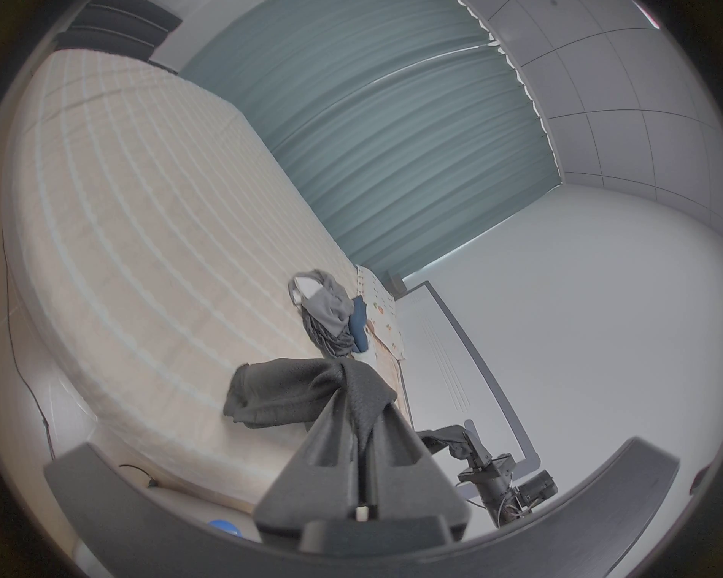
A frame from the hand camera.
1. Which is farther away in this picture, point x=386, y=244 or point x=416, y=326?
The more distant is point x=386, y=244.
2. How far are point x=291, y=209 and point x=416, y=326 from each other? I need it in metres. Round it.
My estimate is 1.06 m.
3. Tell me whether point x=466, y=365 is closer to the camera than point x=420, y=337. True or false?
true
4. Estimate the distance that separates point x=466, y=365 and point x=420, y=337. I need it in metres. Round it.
Straight line: 0.37 m.
